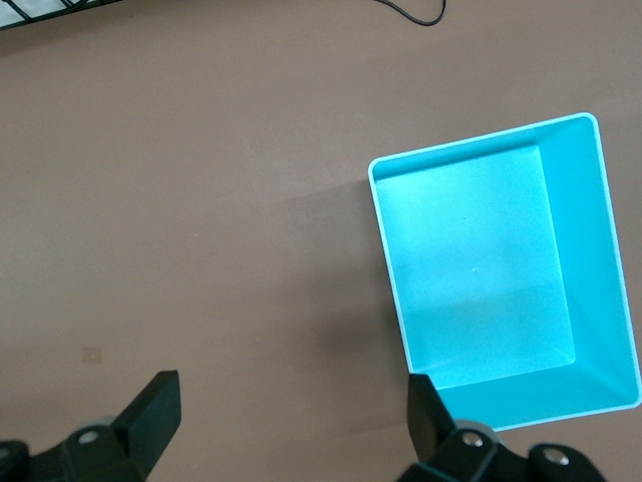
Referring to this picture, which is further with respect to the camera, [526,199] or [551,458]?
[526,199]

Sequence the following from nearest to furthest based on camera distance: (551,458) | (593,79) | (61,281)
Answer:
(551,458)
(593,79)
(61,281)

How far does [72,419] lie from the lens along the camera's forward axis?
1.808 feet

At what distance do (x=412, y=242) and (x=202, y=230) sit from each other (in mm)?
283

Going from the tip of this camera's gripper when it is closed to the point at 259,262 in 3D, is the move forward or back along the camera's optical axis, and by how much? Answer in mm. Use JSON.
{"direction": "forward", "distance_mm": 361}

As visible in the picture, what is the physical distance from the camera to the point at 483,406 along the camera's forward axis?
18.39 inches

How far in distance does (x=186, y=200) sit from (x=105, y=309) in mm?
192

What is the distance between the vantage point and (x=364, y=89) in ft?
1.655

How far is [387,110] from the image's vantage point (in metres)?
0.505

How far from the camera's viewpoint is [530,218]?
0.504 metres

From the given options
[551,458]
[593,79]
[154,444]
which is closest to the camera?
[551,458]

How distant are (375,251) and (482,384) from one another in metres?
0.227

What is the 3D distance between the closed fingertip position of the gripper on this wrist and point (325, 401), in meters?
0.402

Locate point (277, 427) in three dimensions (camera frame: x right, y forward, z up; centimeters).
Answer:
(-6.4, 53.8, -25.7)

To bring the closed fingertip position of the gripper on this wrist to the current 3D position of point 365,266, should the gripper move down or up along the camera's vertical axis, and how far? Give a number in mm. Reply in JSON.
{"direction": "up", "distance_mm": 28}

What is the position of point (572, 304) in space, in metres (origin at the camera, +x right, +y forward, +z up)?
(0.322, 0.497, -0.080)

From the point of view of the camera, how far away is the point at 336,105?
19.97 inches

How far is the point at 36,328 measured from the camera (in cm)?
54.4

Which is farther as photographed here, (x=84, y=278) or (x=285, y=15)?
(x=84, y=278)

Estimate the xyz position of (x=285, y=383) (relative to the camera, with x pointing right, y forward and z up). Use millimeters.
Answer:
(-52, 534, -193)

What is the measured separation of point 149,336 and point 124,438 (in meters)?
0.469

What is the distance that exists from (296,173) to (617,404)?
1.497ft

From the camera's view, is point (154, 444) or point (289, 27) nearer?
point (154, 444)

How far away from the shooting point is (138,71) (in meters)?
0.515

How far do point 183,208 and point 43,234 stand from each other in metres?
0.203

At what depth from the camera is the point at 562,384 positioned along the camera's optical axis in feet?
1.562

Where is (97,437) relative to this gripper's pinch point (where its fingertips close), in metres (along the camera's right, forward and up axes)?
(-0.052, -0.058, 0.006)
